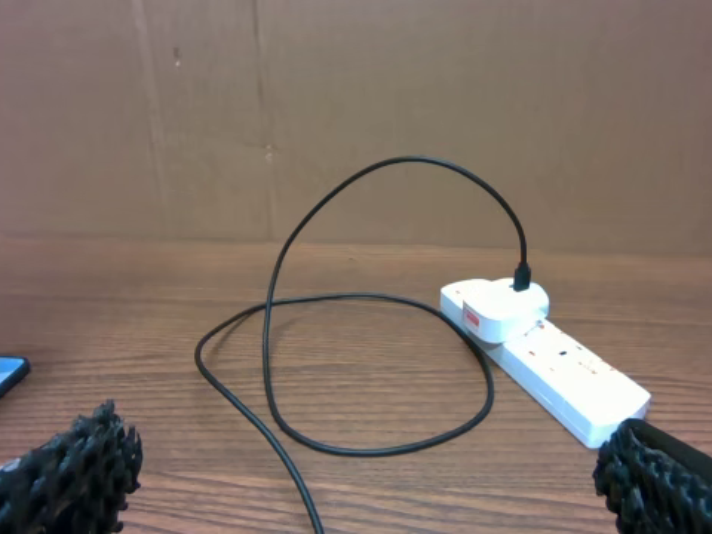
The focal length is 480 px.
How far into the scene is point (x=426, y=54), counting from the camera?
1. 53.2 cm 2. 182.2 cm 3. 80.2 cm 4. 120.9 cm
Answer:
1
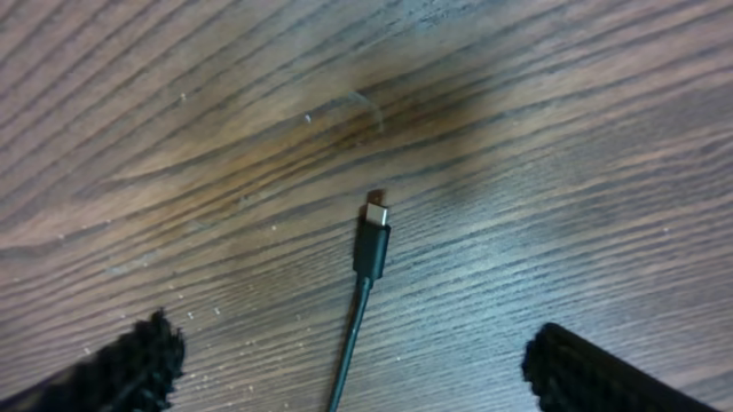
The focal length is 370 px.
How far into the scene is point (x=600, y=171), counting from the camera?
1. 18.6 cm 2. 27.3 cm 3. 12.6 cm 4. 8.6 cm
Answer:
3
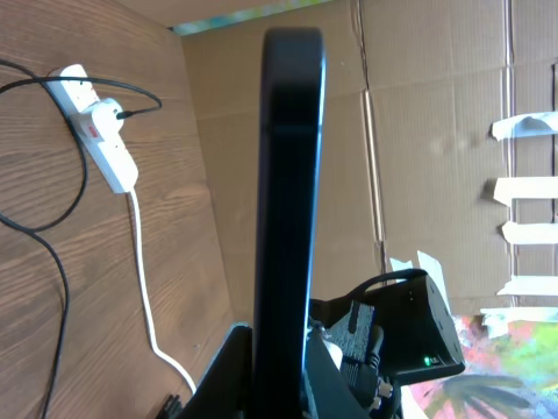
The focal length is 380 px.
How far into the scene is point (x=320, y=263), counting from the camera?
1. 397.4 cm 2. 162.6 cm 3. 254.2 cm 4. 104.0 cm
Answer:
4
